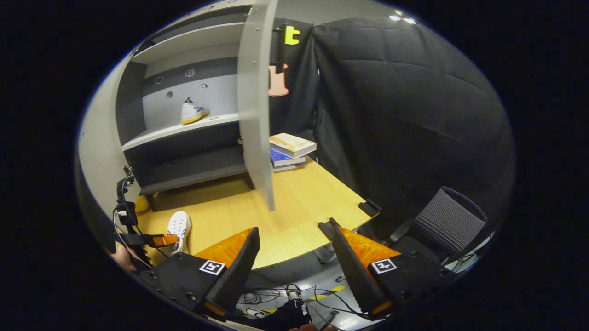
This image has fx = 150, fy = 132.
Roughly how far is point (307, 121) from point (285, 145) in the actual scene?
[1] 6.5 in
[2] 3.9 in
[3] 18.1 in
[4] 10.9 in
[3]
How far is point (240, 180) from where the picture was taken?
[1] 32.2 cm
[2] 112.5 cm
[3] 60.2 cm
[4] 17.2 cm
[3]
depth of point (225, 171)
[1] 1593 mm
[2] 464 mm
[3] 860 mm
[2]
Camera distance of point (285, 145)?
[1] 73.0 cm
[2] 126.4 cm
[1]
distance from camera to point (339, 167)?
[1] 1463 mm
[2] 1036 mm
[2]
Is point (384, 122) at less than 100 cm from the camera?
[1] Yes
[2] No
[1]
